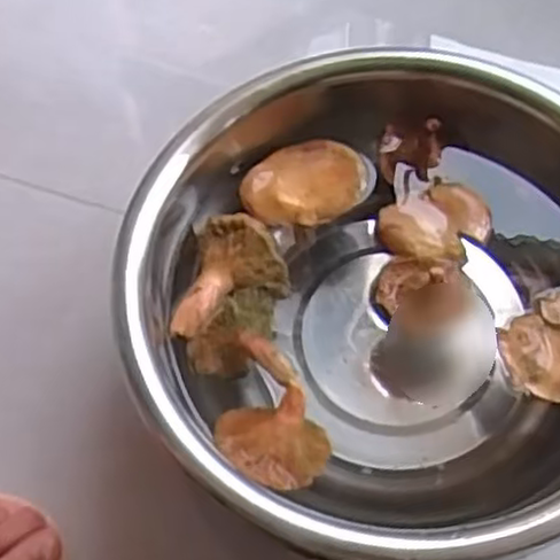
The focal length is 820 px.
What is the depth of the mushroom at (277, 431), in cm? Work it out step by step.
Opposite edges: (240, 335), (313, 480)
Physical size ≈ 9.4 cm
Apparent size = √((313 - 240)² + (480 - 335)²) = 162 px
Distance = focal length × physical size / apparent size = 820 × 9.4 / 162 = 47.6 cm
